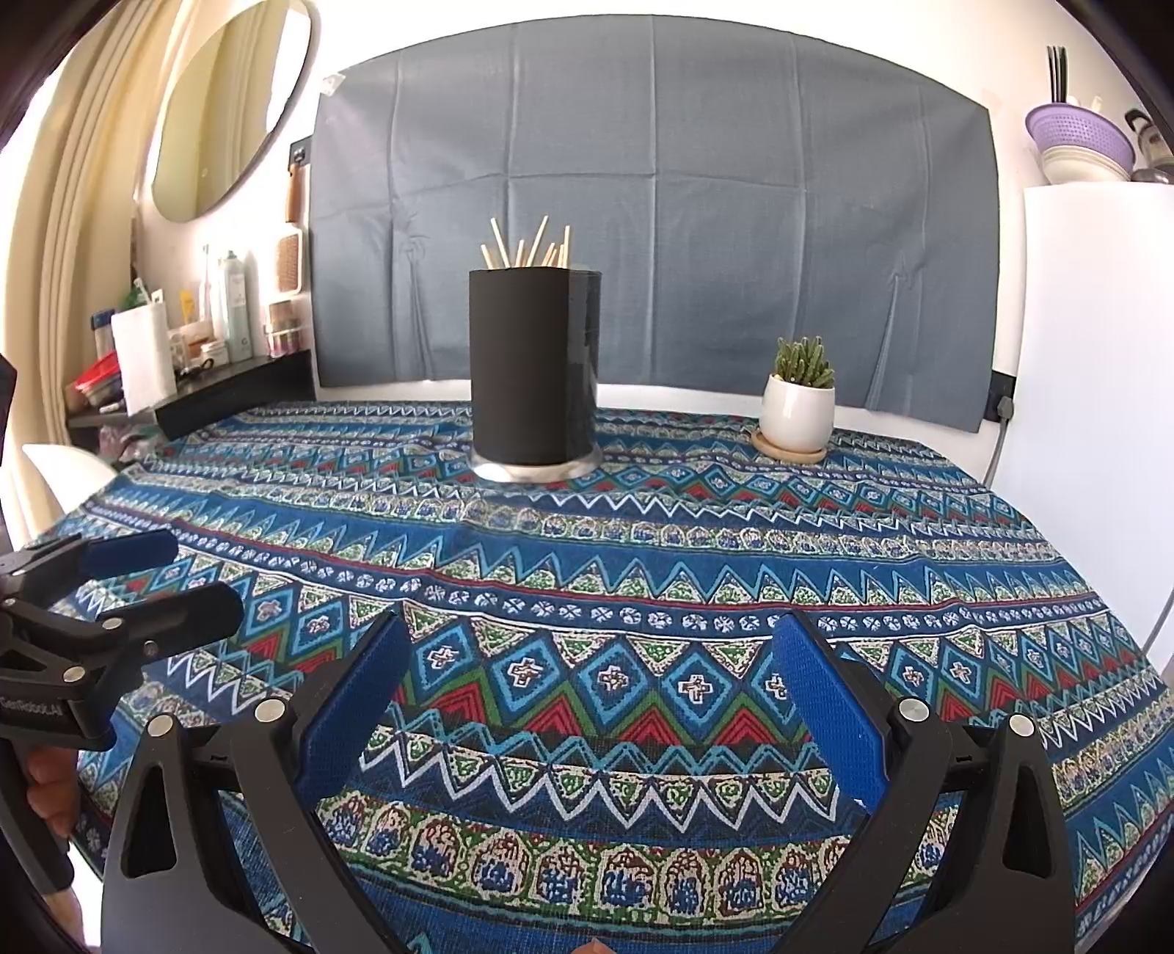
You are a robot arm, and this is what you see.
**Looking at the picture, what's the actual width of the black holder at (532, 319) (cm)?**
10.0 cm.

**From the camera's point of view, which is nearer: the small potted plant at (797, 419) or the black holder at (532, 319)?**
The black holder.

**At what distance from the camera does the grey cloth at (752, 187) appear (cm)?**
48.6 cm.

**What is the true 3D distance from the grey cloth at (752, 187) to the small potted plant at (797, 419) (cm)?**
35.7 cm.

